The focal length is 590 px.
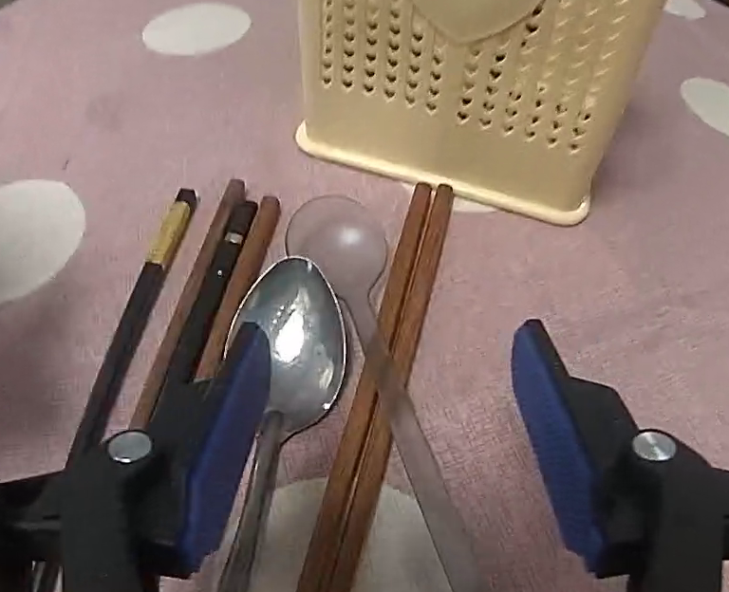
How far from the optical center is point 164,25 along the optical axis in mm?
330

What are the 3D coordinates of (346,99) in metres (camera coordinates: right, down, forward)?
(-0.008, -0.080, 0.229)

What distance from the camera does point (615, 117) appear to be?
0.640ft

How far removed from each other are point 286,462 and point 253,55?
23.6 centimetres

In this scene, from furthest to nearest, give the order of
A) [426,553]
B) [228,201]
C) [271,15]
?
[271,15] > [228,201] > [426,553]

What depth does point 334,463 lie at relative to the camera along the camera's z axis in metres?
0.168

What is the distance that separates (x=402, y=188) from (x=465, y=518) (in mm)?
140

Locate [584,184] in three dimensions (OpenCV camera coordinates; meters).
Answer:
(0.090, -0.044, 0.224)

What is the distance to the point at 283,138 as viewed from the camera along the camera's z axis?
0.859ft

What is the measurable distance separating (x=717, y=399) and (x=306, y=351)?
147 millimetres

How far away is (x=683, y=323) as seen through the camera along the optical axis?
20.5 centimetres

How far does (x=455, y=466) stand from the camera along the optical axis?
171 millimetres

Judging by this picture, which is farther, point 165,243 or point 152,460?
point 165,243

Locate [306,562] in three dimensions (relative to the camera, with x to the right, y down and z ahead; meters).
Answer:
(-0.016, 0.074, 0.149)

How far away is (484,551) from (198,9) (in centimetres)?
35.6

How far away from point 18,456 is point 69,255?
0.086 meters

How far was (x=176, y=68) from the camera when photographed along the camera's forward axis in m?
0.297

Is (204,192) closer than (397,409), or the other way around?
(397,409)

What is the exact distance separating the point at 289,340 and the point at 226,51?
0.696ft

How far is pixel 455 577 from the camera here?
14.9cm

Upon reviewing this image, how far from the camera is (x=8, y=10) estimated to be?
342 mm

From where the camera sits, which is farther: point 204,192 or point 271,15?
point 271,15

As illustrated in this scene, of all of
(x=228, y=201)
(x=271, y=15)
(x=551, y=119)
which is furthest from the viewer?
(x=271, y=15)
